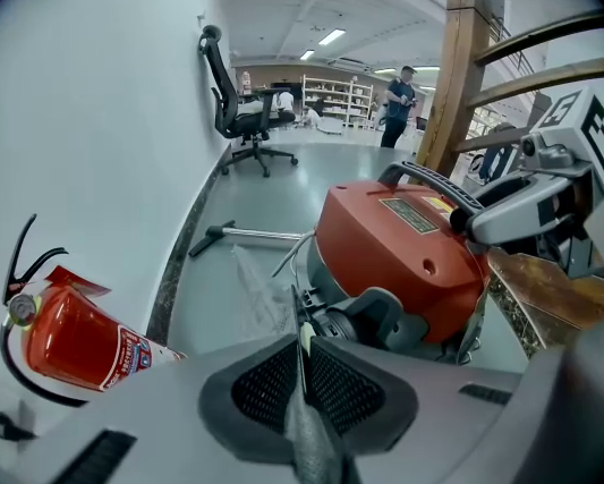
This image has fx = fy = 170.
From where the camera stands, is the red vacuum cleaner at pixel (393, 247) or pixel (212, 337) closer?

The red vacuum cleaner at pixel (393, 247)

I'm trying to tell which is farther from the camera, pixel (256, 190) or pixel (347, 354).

Pixel (256, 190)

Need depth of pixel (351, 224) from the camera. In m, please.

0.142 m

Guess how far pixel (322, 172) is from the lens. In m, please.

1.415 m

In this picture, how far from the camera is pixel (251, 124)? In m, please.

1.078 m

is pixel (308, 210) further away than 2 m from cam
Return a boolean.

False

